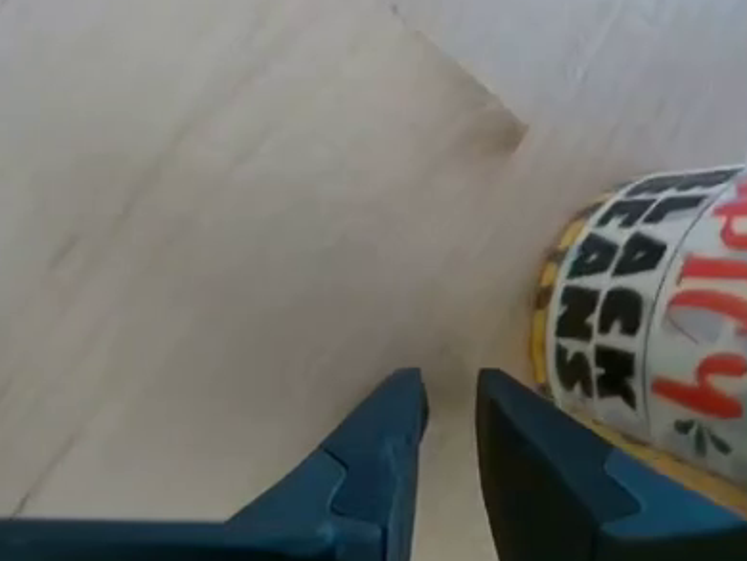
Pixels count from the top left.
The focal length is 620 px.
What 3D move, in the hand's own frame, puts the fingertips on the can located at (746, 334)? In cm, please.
Right by 3.1 cm, up by 2.7 cm and back by 3.3 cm.
